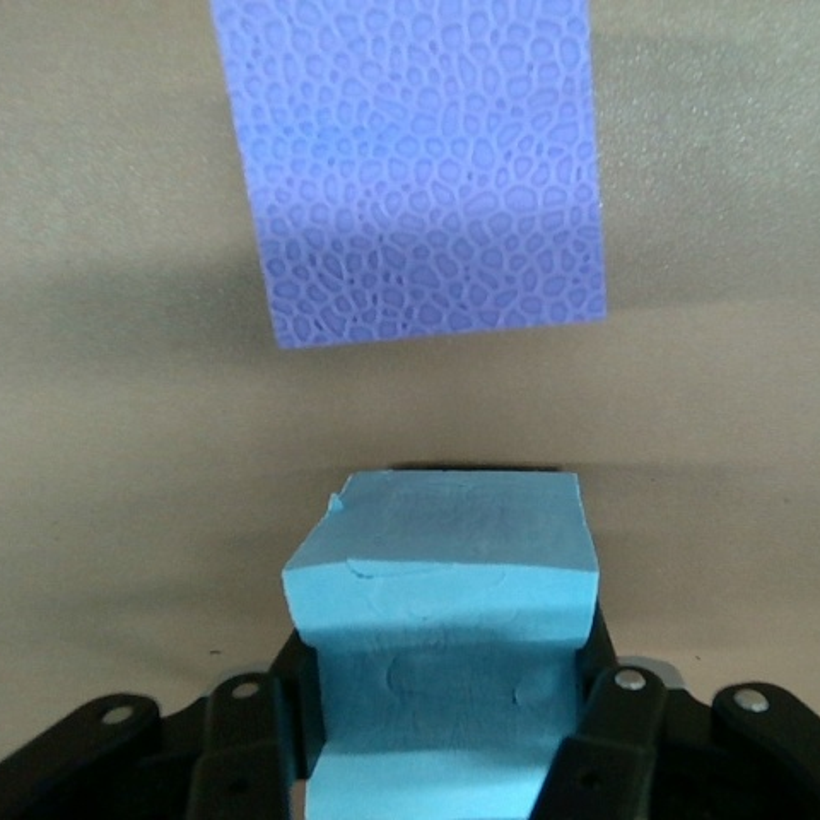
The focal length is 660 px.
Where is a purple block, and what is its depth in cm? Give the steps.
Pixel: (410, 163)
Endpoints: (245, 174), (595, 153)
Apparent size = √((595 - 245)² + (174 - 153)²) = 351 px
True size ≈ 5.3 cm
Depth = focal length · true size / apparent size = 660 · 5.3 / 351 = 10.0 cm
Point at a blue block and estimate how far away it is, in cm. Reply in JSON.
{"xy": [443, 643], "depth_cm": 12.8}
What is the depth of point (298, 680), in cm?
12.4
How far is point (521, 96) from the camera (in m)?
0.096
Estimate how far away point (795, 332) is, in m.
0.162
